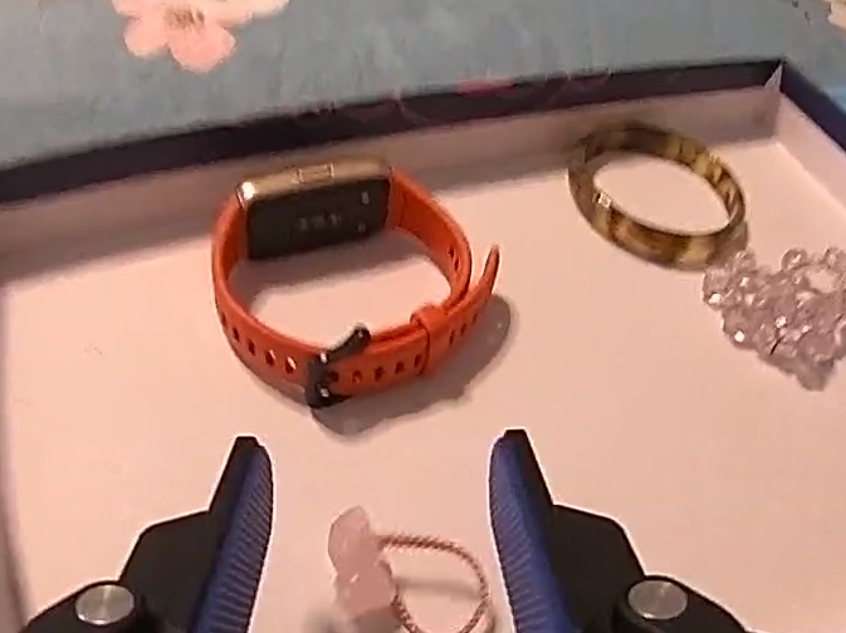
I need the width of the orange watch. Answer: 2.6 inches
